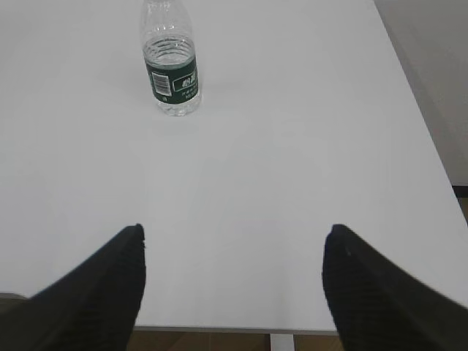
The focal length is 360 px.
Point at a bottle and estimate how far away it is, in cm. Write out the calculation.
Pixel: (172, 60)
Edge pixels: (144, 60), (195, 54)
Apparent size = sqrt((195 - 144)^2 + (60 - 54)^2) = 51 px
Actual size ≈ 5.7 cm
Depth = focal length * actual size / apparent size = 360 * 5.7 / 51 = 40.2 cm
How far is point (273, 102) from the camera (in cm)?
47.5
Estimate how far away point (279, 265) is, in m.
0.334
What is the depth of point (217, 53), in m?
0.537
